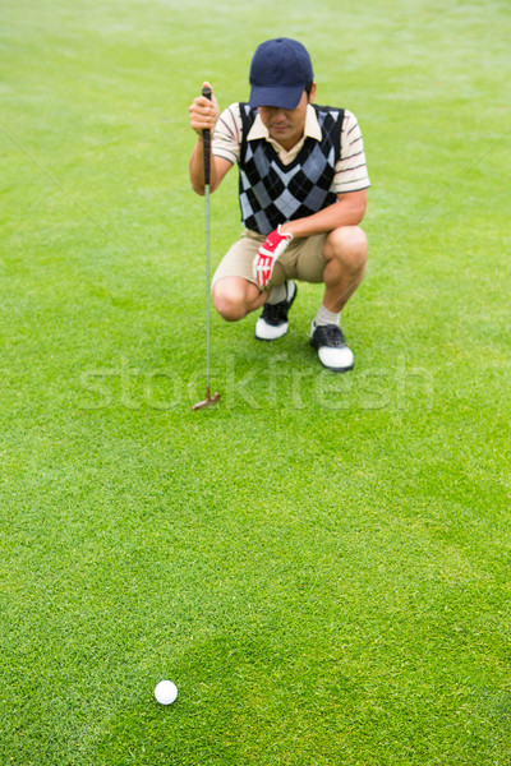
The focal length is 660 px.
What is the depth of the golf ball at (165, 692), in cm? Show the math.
Edge pixels: (165, 680), (165, 705)
Actual span: about 6.5 cm
Span in pixels = 705 - 680 = 25 px
Depth = focal length * actual span / span in pixels = 660 * 6.5 / 25 = 171.6 cm
